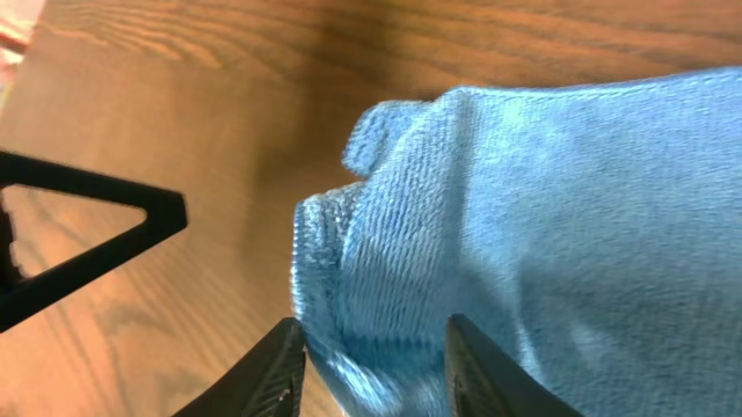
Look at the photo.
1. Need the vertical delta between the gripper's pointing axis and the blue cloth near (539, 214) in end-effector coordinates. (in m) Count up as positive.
+0.014
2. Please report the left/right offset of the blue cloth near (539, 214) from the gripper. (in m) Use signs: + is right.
+0.060
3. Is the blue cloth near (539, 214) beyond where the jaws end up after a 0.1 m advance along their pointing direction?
No.
